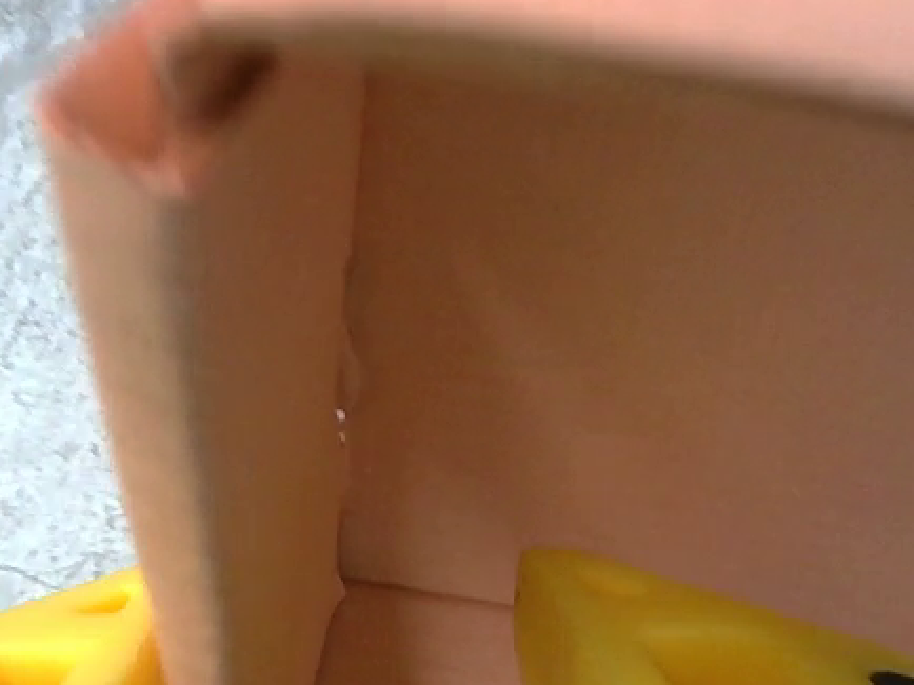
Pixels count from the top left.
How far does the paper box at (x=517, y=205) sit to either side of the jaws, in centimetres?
1.3 centimetres to the right
